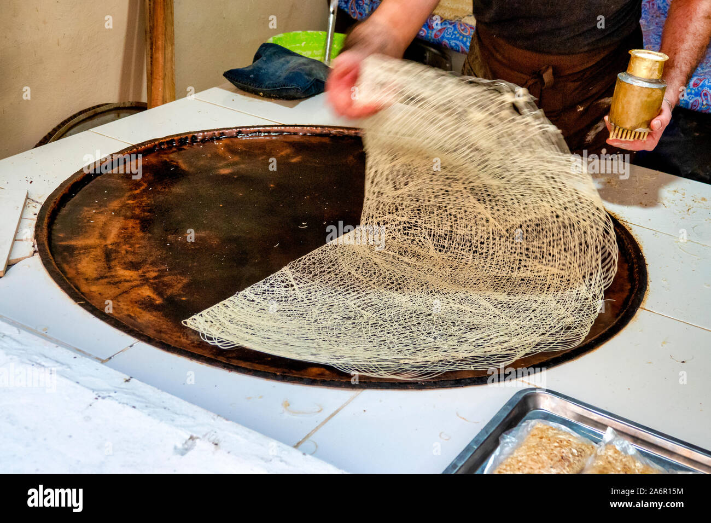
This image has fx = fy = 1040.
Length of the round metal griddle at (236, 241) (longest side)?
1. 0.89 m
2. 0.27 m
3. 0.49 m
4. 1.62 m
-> 1
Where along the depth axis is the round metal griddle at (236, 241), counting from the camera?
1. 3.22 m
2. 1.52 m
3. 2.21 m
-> 2
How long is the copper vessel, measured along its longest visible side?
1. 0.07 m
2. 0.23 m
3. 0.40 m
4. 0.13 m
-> 4
